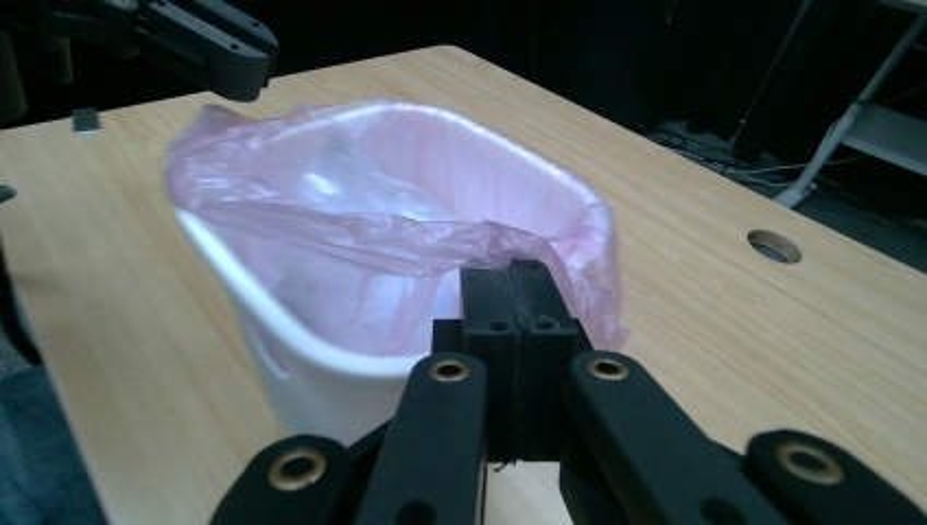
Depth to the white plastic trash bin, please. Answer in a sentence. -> The white plastic trash bin is at a depth of 150 millimeters.
